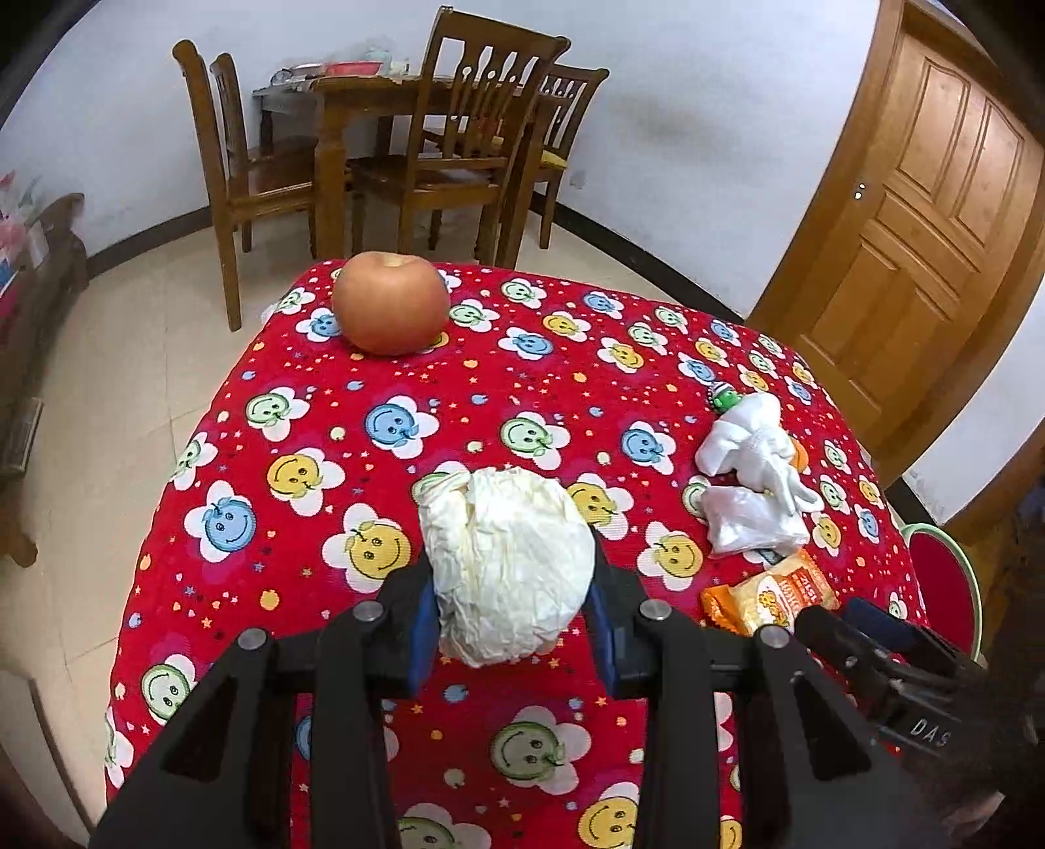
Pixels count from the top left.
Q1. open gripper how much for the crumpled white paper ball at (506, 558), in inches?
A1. 1.6 in.

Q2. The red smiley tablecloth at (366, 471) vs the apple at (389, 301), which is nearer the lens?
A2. The red smiley tablecloth.

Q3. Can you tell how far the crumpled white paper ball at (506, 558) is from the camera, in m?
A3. 0.094 m.

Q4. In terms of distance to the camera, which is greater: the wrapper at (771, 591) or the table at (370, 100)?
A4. The table.

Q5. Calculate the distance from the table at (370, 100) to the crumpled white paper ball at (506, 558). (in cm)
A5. 108.4 cm.

